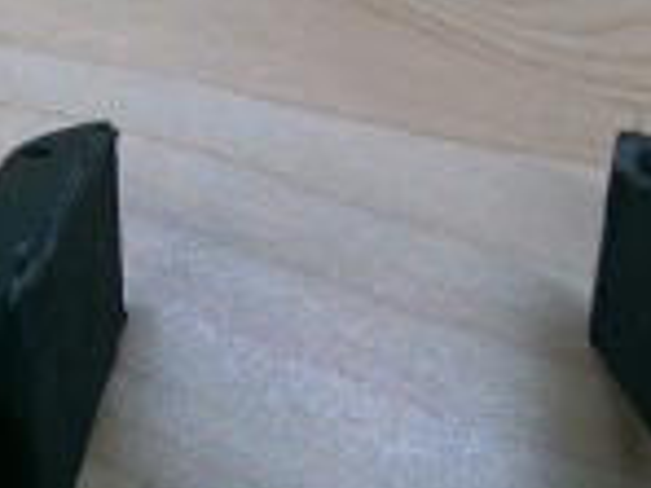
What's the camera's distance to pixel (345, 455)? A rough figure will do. Somewhere near 10 centimeters.
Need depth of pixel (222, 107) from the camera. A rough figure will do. It's about 12 centimeters away.
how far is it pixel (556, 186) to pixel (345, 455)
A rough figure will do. They're about 4 centimeters apart.
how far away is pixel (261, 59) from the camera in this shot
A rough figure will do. I'd estimate 13 centimeters.
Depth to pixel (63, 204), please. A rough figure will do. It's about 8 centimeters away.
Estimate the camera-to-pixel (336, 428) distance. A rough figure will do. It's roughly 10 centimeters from the lens.
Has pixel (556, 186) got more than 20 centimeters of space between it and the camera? no
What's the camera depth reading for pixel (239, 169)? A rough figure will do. Somewhere near 12 centimeters.
